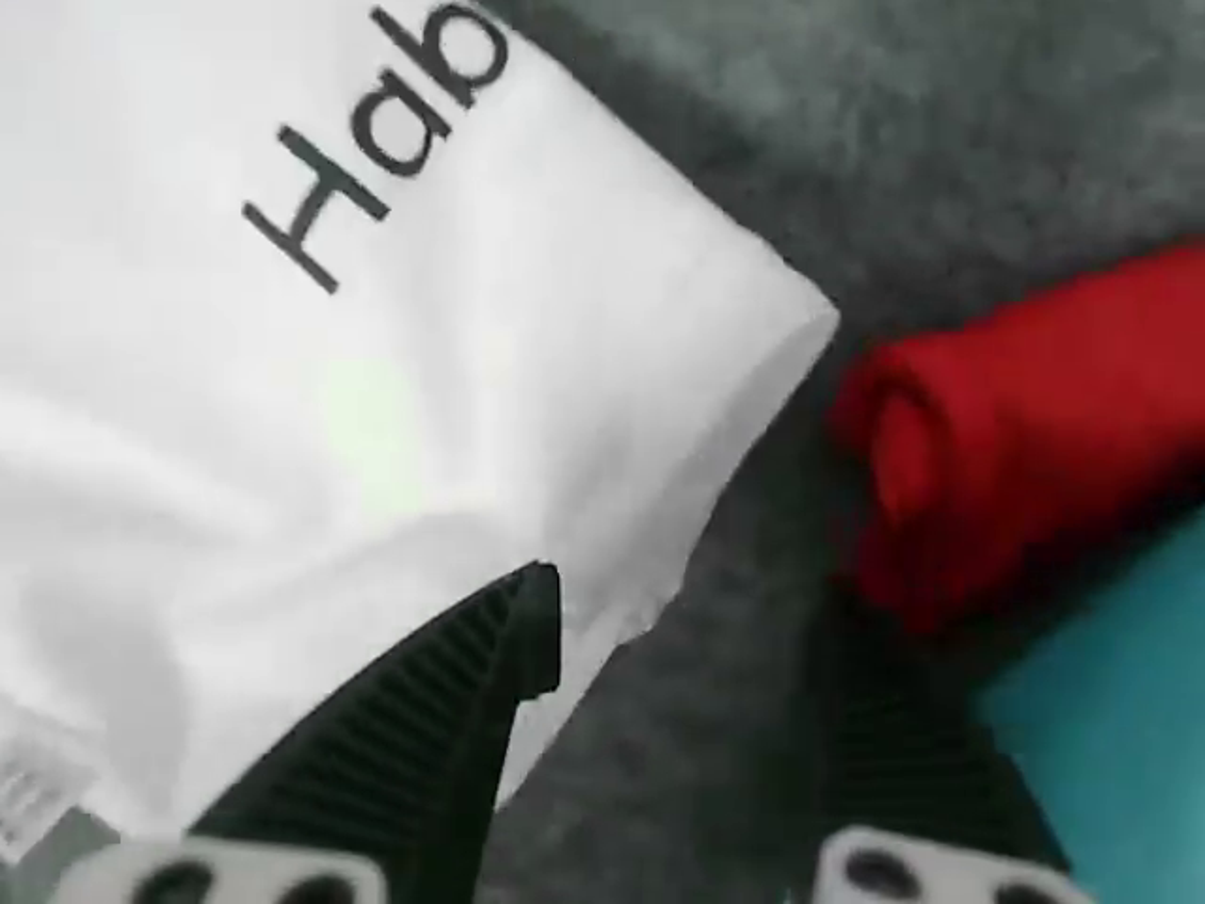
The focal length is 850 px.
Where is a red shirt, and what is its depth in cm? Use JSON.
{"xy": [1015, 432], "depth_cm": 13.9}
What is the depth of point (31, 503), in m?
0.151
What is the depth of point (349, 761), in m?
0.088
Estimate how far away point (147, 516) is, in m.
0.154
